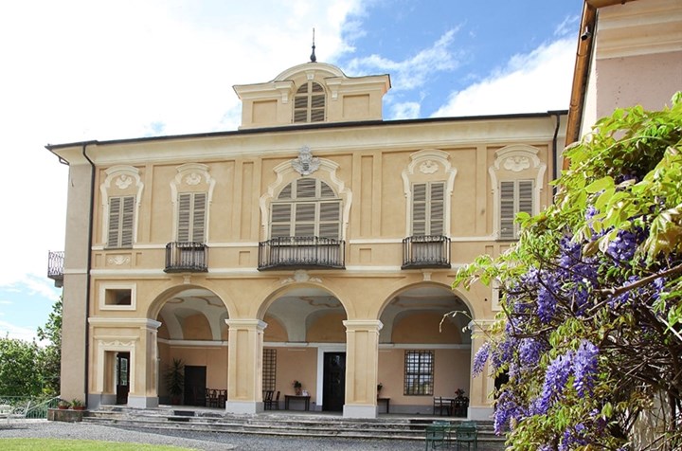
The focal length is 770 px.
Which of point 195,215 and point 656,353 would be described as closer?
point 656,353

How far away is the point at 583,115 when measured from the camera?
8.16 m

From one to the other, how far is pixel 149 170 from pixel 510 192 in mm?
9816

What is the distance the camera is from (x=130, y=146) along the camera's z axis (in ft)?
71.0

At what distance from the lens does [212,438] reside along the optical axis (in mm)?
17562

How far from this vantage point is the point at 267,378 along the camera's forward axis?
2464 cm

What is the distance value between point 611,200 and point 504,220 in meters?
16.4

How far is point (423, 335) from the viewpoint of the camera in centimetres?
2338

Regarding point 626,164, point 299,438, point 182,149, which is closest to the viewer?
point 626,164

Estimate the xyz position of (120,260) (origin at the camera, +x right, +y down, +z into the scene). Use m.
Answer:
(-6.05, 0.95, 21.30)

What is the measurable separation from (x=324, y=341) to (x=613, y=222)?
21.7 m

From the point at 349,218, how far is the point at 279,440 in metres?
5.81

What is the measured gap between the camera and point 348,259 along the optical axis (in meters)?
19.8

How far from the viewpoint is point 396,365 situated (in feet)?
76.9

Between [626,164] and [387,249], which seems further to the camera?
[387,249]

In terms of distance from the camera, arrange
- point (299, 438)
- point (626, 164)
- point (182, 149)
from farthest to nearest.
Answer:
point (182, 149)
point (299, 438)
point (626, 164)

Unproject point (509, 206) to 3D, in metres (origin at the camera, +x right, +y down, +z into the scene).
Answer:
(4.15, -0.48, 19.12)

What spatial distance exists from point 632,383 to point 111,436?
14.7 meters

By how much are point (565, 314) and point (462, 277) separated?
0.98 m

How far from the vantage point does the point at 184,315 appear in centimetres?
2475

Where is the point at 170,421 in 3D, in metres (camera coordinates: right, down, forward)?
(-4.34, 4.97, 19.67)

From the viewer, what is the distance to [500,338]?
711cm

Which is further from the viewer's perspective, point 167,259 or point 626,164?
point 167,259
